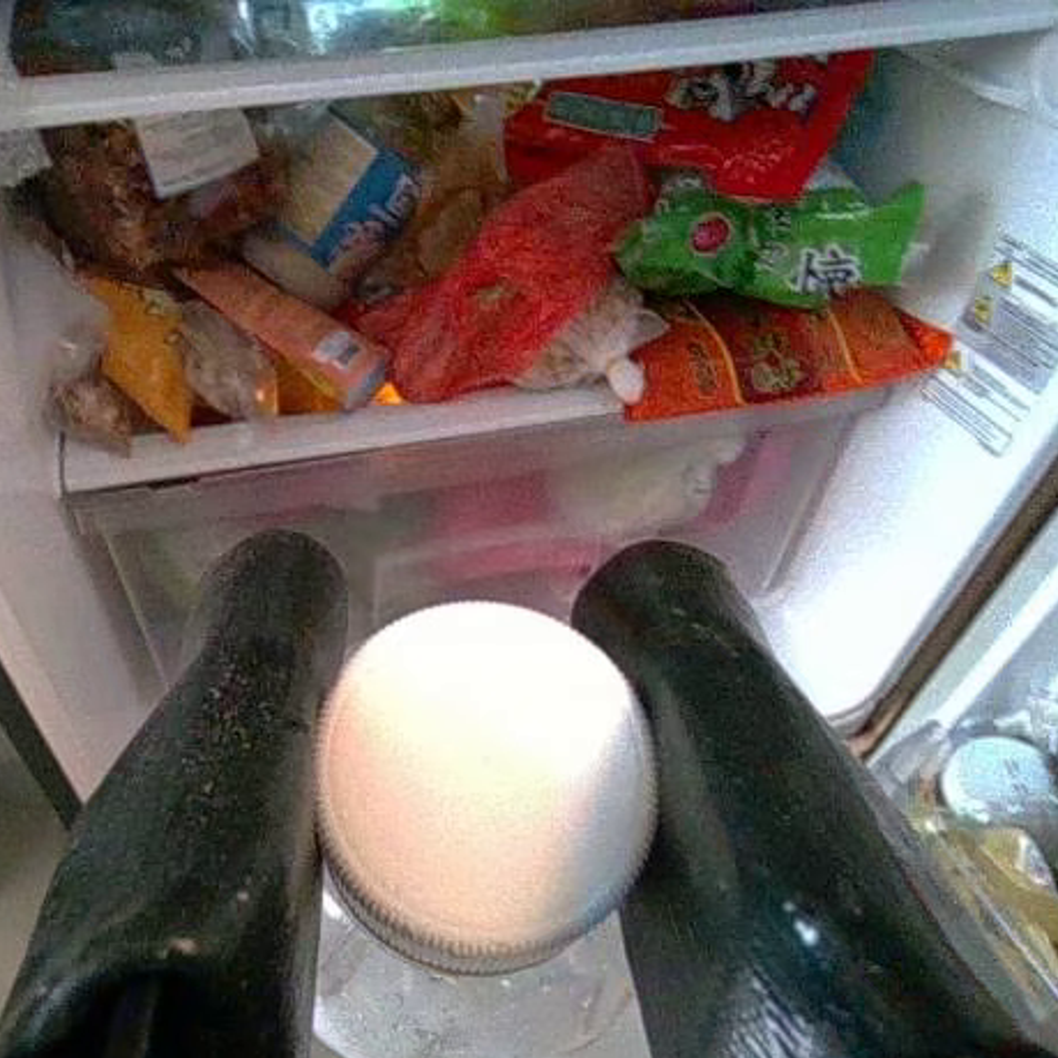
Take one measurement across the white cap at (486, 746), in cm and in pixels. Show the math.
Actual size: about 3.0 cm
Opposite edges: (486, 605), (486, 971)
Size in the image = 971 - 605 = 366 px
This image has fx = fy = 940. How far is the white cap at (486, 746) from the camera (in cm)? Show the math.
Depth = focal length * actual size / size in the image = 940 * 3.0 / 366 = 7.7 cm
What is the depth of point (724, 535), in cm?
73.4
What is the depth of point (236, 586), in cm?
8.7
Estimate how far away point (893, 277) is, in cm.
52.1
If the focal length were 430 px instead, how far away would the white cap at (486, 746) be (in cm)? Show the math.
Depth = focal length * actual size / size in the image = 430 * 3.0 / 366 = 3.5 cm
